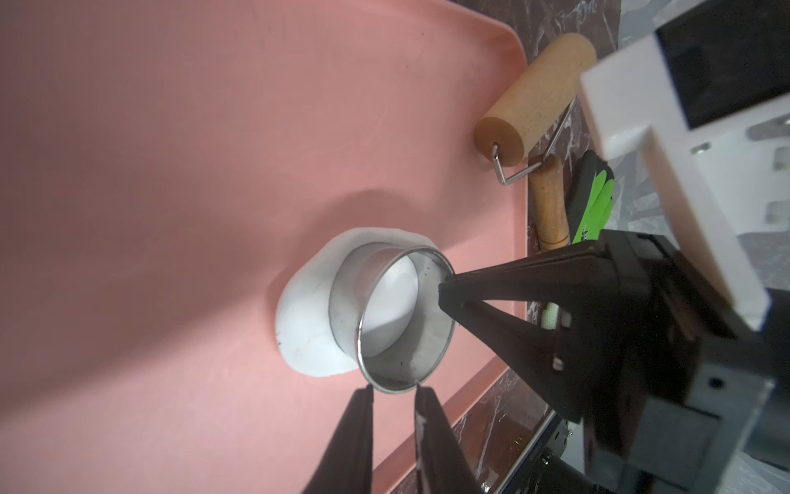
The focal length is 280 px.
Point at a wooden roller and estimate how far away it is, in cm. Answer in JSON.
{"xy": [533, 101], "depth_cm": 18.2}
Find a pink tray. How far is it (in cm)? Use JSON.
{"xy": [215, 132], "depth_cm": 10.6}
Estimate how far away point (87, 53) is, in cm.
8.3
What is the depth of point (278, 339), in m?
0.128
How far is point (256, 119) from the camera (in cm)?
11.4
